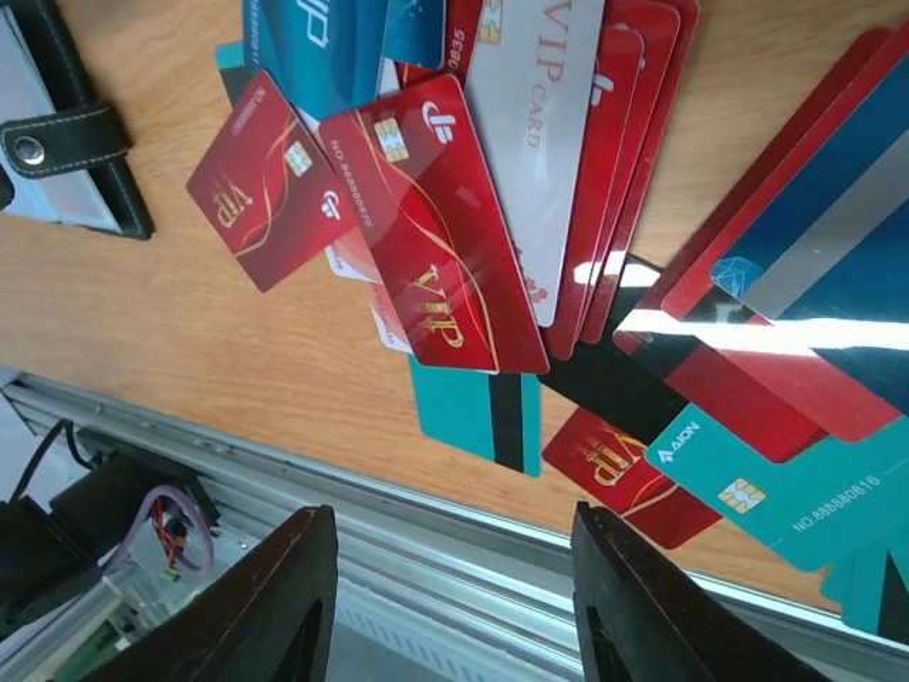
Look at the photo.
Identify whether the red VIP card at (x=405, y=152) is left or right of the gripper in the image.
Options: right | left
-> left
What is the two-direction offset between the gripper axis and the card holder at (x=80, y=138)?
Options: 14.7 cm to the left; 4.8 cm up | 14.7 cm to the right; 4.8 cm up | 14.7 cm to the left; 4.8 cm down | 14.7 cm to the right; 4.8 cm down
-> 14.7 cm to the left; 4.8 cm up
how far to strafe and how far to raise or lower to aim at the blue card at (x=317, y=46)
Options: 3.7 cm to the right; 7.7 cm up | 3.7 cm to the left; 7.7 cm down | 3.7 cm to the left; 7.7 cm up | 3.7 cm to the right; 7.7 cm down
-> 3.7 cm to the left; 7.7 cm up
In the image seen by the wrist camera, must the arm shift upward or downward to aim at the red VIP card at (x=405, y=152)?
Options: down | up
-> up
After going 19 cm forward, am I still short of the blue card at (x=317, y=46)?
Options: No | Yes
-> No
